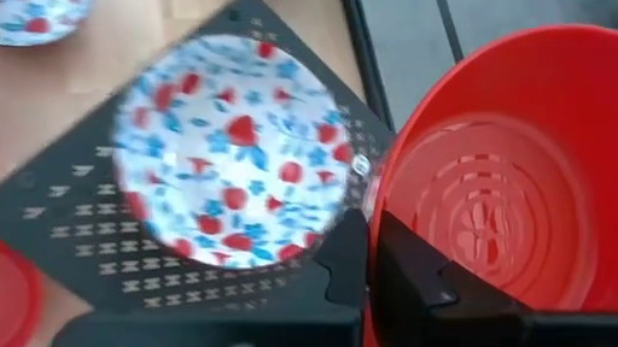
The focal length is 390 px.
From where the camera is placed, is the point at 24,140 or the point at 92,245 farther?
the point at 24,140

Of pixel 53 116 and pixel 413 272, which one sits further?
pixel 53 116

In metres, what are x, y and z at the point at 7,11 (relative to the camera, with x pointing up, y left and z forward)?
(0.148, 0.275, 0.364)

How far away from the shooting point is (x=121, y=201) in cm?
24.1

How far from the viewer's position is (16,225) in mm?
214

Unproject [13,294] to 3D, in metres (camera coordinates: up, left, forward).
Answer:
(-0.099, 0.240, 0.328)

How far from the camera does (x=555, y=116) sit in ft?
0.442

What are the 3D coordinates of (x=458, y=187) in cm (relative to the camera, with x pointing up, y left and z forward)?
(-0.5, -5.3, 13.8)

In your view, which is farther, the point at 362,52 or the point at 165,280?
the point at 362,52

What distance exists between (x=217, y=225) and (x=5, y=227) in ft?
0.358

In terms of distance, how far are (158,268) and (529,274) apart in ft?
0.656

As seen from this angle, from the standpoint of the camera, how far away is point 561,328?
0.034 meters

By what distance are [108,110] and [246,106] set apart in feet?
0.287

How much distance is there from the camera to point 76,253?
0.732ft

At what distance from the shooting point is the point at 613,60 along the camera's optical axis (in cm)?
11.5

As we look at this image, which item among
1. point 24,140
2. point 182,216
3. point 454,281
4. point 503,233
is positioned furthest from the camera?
point 24,140

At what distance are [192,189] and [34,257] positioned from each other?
8.8 centimetres

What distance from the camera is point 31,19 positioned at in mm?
371

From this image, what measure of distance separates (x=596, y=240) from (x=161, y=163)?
20.7 centimetres

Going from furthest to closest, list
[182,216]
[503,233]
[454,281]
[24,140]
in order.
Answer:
[24,140], [182,216], [503,233], [454,281]

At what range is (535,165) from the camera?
142mm

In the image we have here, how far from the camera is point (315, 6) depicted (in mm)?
530

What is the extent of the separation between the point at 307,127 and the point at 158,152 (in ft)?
0.285
